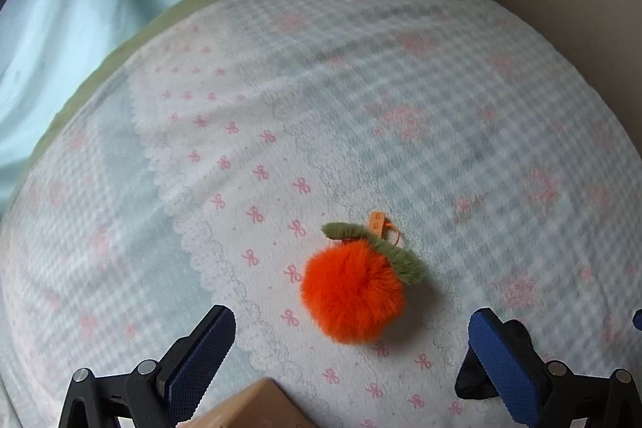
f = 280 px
the fluffy orange pompom fruit - width = 61 millimetres
